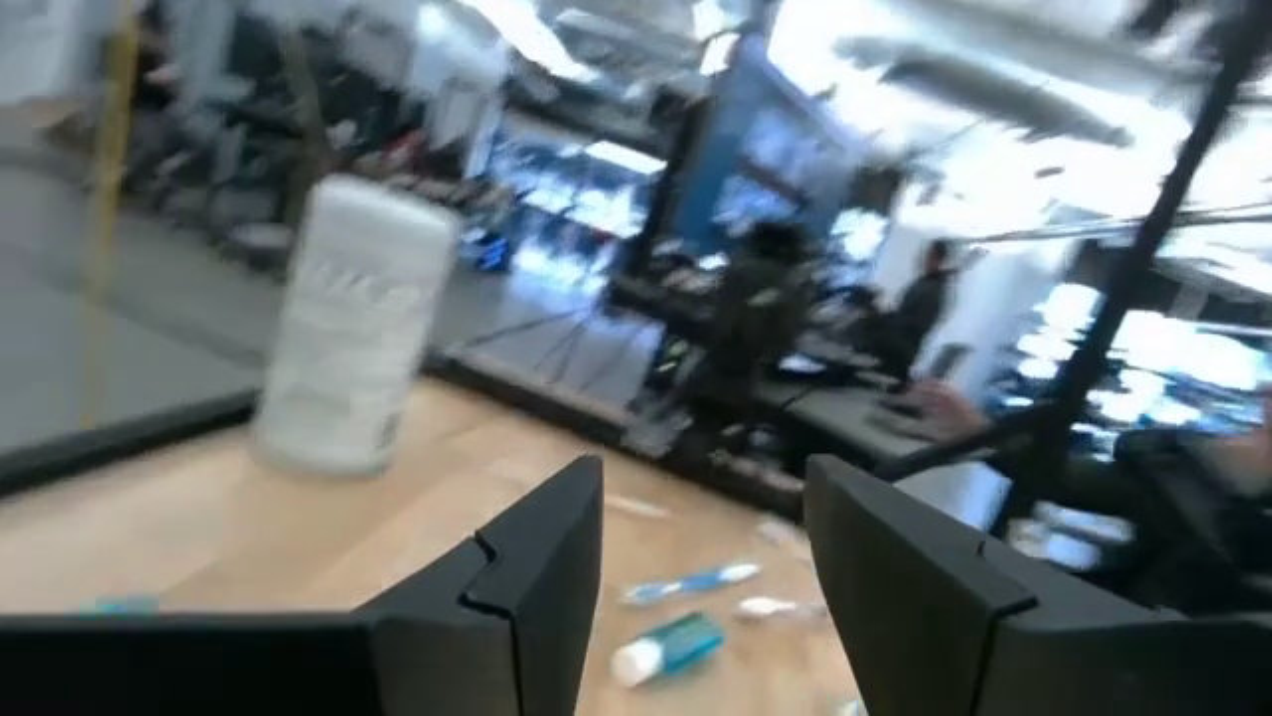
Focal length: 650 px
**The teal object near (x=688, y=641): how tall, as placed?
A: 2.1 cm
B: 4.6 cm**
A

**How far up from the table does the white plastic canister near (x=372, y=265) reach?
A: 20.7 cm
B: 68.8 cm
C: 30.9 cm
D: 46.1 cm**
A

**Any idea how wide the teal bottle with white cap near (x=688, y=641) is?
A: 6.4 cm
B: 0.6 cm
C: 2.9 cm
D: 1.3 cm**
C

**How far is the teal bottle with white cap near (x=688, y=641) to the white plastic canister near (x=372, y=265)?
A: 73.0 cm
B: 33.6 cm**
B

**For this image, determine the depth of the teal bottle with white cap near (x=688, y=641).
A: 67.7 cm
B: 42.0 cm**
B

